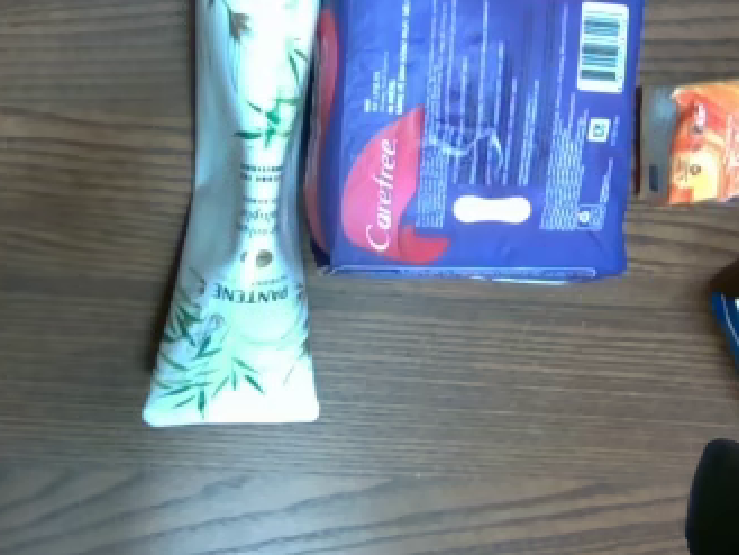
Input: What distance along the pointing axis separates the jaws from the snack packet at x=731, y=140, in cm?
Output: Close to 22.2 centimeters.
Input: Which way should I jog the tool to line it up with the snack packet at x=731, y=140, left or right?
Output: Confirmed: right.
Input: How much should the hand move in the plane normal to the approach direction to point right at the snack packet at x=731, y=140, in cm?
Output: Shift 18.5 centimeters right and 3.2 centimeters down.
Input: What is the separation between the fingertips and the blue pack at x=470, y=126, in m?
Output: Estimated at 0.197 meters.
